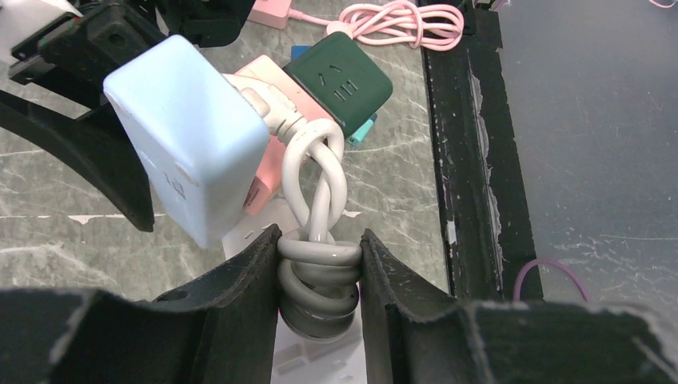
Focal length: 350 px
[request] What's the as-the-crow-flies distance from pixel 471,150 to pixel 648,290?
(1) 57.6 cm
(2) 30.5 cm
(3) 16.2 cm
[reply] 2
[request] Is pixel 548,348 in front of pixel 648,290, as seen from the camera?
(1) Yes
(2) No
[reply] 1
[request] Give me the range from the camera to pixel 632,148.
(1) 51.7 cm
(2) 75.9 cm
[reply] 1
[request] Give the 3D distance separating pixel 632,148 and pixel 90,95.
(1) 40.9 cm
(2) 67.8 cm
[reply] 2
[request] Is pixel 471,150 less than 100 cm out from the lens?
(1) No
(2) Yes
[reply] 2
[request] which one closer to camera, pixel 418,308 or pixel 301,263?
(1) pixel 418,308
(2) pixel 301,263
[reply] 1
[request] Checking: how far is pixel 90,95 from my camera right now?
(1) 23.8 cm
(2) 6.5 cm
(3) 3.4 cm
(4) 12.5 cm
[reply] 1
